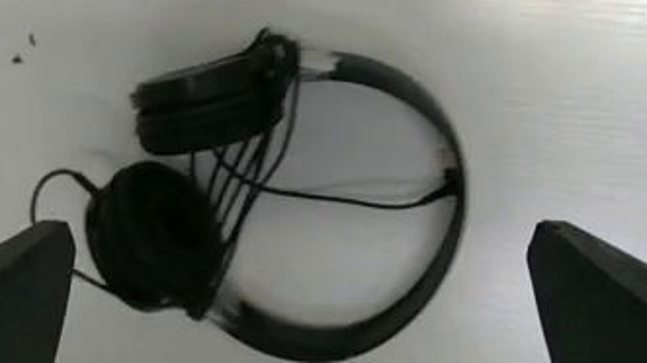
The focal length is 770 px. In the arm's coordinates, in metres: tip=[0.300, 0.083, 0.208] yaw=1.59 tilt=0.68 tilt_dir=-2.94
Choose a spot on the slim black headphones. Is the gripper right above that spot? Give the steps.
Slim black headphones: at (165, 229)
Where the gripper would land: (372, 78)
Error right in the picture ~ -0.091 m
Error up in the picture ~ -0.066 m
Picture right, in the arm's axes = (cos(yaw), sin(yaw)) = (cos(1.59), sin(1.59)) = (-0.019, 1.000)
Picture up, in the arm's axes = (-sin(yaw), cos(yaw)) = (-1.000, -0.019)
Move = error right * picture right + error up * picture up = -0.091 * (-0.019, 1.000) + (-0.066) * (-1.000, -0.019) = (0.068, -0.090) m
New position = tip + move = (0.300, 0.083) + (0.068, -0.090) = (0.368, -0.007) m
Length of the move = sqrt(0.068**2 + (-0.090)**2) = 0.113 m
Lined up (within 0.02 m)? 0.113 >= 0.02, so no
